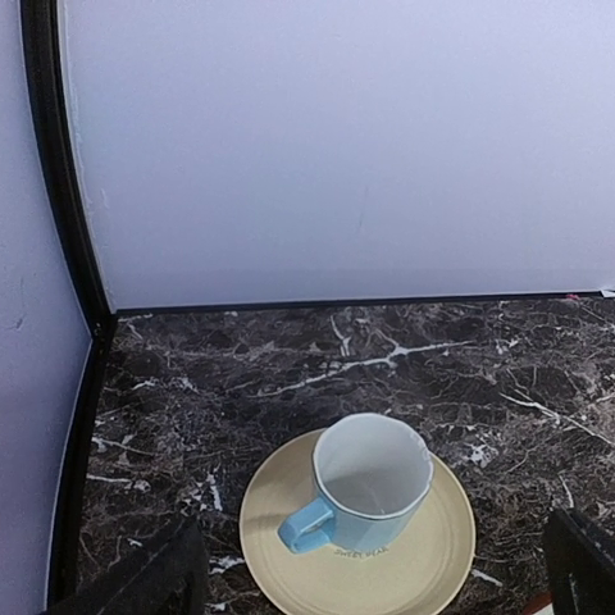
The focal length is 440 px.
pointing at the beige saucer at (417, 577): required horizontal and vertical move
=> right: 3.9 centimeters, then down: 24.7 centimeters
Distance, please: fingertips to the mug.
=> 25.3 centimeters
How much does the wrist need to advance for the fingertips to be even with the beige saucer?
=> 14.0 centimeters
